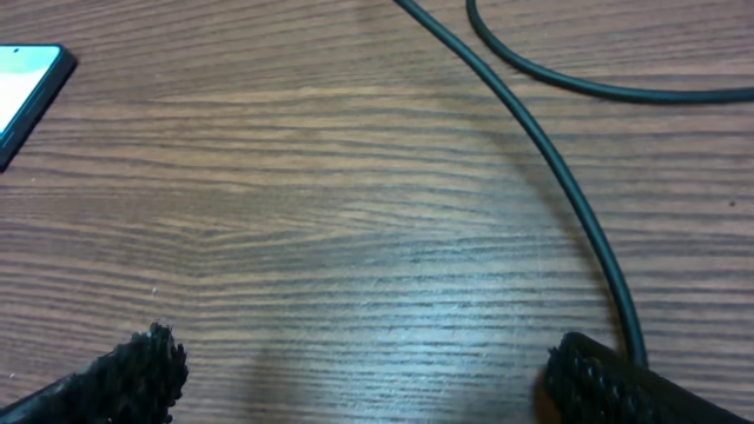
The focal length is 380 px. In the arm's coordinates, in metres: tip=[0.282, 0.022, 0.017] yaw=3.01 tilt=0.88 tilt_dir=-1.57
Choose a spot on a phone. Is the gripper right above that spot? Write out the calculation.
Phone: pixel (38, 66)
Where the gripper would land: (388, 359)
Gap right in the picture ~ -0.196 m
Gap up in the picture ~ 0.153 m
Picture right, in the arm's axes = (cos(yaw), sin(yaw)) = (cos(3.01), sin(3.01)) = (-0.991, 0.131)
Picture up, in the arm's axes = (-sin(yaw), cos(yaw)) = (-0.131, -0.991)
Move = gap right * picture right + gap up * picture up = -0.196 * (-0.991, 0.131) + 0.153 * (-0.131, -0.991) = (0.174, -0.177) m
Goal = tip + move = (0.282, 0.022) + (0.174, -0.177) = (0.456, -0.155) m
Distance to move = sqrt(0.174**2 + (-0.177)**2) = 0.248 m
Lined up (within 0.02 m)? 0.248 >= 0.02, so no
